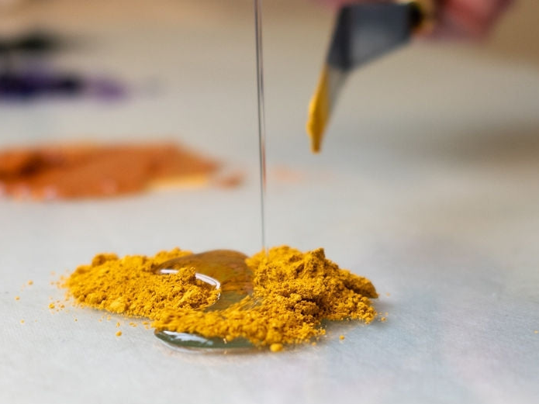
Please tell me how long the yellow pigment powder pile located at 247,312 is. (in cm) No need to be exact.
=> 5 centimeters
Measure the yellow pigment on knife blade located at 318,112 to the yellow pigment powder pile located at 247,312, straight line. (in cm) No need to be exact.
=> 7 centimeters
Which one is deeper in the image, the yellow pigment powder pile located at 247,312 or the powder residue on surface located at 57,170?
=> The powder residue on surface
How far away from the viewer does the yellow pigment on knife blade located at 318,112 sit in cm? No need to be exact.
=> 31 centimeters
